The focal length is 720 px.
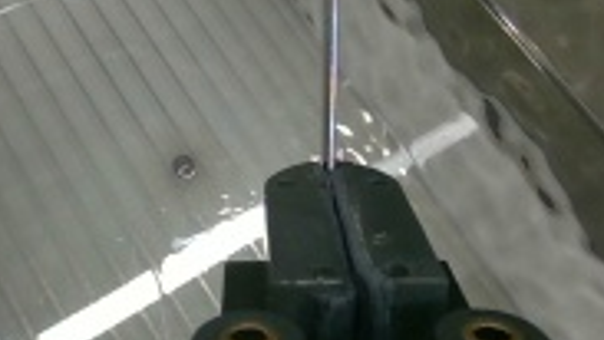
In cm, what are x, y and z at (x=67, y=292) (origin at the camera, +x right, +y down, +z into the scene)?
(-7.0, 3.6, 21.1)

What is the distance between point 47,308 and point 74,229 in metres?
0.026

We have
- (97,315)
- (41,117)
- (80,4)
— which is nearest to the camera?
(97,315)

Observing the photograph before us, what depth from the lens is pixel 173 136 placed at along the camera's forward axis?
0.795 feet

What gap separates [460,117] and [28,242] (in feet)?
0.457

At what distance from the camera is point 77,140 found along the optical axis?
233 millimetres

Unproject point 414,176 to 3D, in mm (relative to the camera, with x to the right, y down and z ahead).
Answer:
(40, 2, 258)

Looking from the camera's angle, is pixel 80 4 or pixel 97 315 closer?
pixel 97 315

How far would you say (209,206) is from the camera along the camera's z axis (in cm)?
23.4

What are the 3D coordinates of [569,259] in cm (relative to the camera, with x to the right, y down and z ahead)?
(7.9, 2.6, 21.5)

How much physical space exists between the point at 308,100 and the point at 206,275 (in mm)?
77

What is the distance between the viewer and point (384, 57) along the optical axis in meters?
0.247

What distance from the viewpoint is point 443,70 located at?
225 millimetres

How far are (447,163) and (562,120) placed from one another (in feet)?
0.177

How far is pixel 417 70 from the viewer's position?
23.6cm

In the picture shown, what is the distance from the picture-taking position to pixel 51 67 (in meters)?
0.242

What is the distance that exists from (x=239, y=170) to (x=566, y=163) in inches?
4.06

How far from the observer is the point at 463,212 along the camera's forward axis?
247 mm

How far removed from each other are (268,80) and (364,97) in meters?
0.036

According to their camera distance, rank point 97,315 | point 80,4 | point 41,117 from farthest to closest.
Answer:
point 80,4
point 41,117
point 97,315

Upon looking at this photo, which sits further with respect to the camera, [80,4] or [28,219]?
[80,4]

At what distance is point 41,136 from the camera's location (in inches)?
9.07
